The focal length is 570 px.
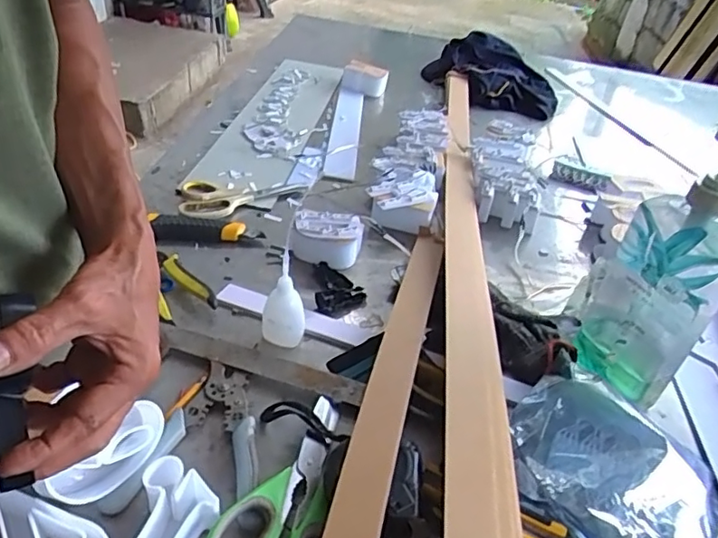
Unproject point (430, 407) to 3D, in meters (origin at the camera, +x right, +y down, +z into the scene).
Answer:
(0.071, 0.137, 0.571)

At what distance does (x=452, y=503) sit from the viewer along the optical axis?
16.30 inches

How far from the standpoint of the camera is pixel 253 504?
43.3 cm

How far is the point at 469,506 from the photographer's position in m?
0.413

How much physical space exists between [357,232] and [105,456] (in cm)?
38.6

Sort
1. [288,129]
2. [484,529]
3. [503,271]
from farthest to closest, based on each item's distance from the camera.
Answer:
[288,129], [503,271], [484,529]

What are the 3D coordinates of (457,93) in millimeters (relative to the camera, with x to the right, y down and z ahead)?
(197, -350, 1151)

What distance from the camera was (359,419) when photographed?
0.478 meters

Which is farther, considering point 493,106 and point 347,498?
point 493,106

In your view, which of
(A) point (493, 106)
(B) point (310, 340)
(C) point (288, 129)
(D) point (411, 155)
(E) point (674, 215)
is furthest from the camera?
(A) point (493, 106)

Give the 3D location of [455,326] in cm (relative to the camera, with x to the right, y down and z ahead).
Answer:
(9.7, 5.7, 57.3)

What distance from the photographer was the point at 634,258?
1.680 feet

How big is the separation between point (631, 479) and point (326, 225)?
1.364 ft

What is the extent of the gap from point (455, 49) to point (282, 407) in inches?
39.57

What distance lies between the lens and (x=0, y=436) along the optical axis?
1.079 ft

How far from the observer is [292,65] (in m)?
1.210

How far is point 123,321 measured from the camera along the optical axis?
0.351m

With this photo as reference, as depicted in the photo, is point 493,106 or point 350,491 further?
point 493,106

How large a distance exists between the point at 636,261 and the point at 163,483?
17.08 inches

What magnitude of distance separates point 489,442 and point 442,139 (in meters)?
0.588

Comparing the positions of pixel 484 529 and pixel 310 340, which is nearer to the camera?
pixel 484 529

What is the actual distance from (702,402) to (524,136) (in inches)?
20.92

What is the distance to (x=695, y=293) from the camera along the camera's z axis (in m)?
0.466
